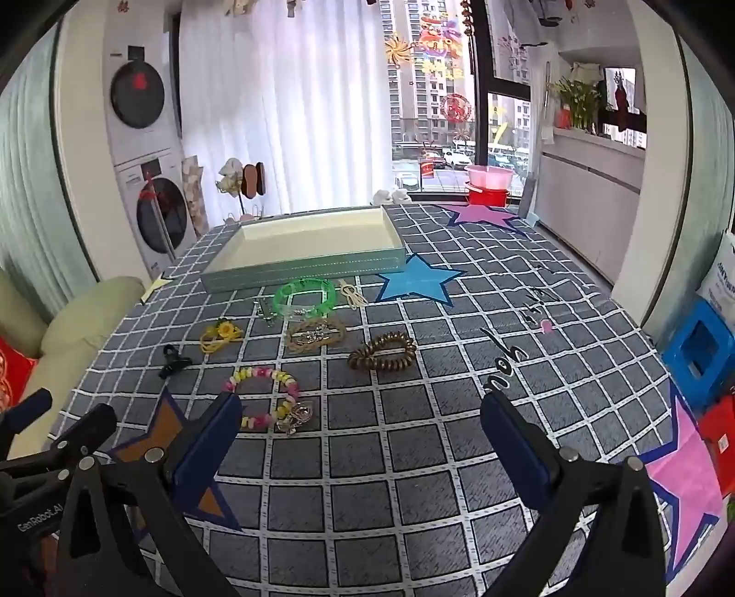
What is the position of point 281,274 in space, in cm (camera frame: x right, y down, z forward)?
(-10.3, -5.1, 36.1)

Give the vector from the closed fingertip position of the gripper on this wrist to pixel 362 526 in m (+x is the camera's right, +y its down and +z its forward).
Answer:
(0.001, 0.094, 0.007)

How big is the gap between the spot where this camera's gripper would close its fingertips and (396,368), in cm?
11.3

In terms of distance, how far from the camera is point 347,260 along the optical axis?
0.356 meters

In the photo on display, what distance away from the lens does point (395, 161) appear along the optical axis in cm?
191.0

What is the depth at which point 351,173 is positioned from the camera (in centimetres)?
182.9

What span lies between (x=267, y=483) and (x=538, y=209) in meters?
2.431

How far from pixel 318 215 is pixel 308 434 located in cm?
42.9

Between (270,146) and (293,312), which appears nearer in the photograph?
(293,312)

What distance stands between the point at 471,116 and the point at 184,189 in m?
2.198

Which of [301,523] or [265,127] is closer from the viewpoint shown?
[301,523]

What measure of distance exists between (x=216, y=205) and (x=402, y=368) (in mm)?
2220

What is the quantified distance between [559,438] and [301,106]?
6.869 ft

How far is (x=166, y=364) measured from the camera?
0.258 meters

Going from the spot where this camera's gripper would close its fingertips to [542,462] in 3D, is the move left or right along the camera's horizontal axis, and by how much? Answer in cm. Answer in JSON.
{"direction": "right", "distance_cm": 5.0}

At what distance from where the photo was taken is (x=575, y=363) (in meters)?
0.217

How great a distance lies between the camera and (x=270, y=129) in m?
1.598

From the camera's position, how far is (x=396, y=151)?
1.858 m

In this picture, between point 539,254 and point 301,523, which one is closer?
point 301,523

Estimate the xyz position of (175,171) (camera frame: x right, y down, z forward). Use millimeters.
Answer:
(-1249, -965, 1435)

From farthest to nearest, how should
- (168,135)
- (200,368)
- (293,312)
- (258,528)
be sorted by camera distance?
(168,135), (293,312), (200,368), (258,528)

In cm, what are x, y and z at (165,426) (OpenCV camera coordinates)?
(-17.6, 10.2, 19.6)

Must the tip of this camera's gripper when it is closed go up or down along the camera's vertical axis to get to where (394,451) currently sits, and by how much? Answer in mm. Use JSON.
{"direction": "down", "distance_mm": 60}

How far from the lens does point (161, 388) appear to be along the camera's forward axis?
23.1 cm

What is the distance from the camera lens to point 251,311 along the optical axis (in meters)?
0.326

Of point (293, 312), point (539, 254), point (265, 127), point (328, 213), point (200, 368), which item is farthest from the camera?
point (265, 127)

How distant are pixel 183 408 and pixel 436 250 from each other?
15.51 inches
